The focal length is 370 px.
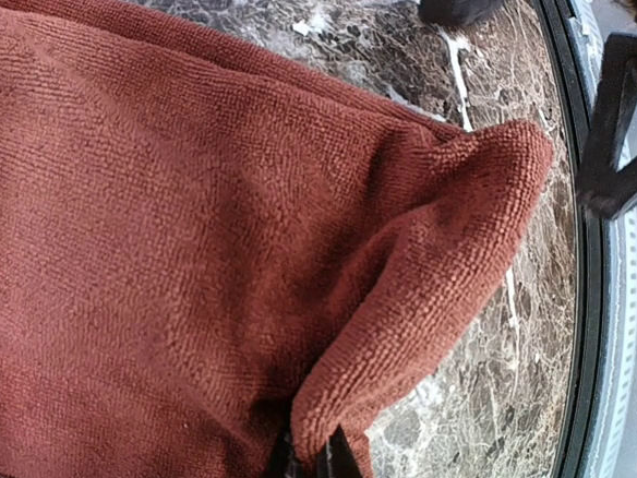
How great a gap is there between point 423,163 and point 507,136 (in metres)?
0.02

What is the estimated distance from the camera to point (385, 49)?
13.6 centimetres

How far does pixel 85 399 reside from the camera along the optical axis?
2.97 inches

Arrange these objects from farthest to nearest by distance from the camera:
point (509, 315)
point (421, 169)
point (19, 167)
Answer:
point (509, 315), point (421, 169), point (19, 167)

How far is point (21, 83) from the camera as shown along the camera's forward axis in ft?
0.22

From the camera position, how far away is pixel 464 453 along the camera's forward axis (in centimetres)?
13.9

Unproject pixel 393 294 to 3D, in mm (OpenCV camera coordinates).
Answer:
(16, 12, 79)

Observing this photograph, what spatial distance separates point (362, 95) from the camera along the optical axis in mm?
107

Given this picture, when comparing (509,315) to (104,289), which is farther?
(509,315)

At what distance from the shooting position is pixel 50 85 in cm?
7.1

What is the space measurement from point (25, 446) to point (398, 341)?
0.321 ft

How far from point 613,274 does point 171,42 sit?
0.940 feet

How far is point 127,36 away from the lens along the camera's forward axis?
85 mm

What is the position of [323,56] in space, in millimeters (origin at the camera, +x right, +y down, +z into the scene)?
(2, -65, 123)

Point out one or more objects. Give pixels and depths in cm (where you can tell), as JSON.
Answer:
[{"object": "rail", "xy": [631, 334]}, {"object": "brown towel", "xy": [181, 225], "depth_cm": 8.8}]

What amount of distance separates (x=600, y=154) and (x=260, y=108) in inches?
3.93

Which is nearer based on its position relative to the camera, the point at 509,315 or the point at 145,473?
the point at 145,473

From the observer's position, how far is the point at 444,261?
7.8 centimetres
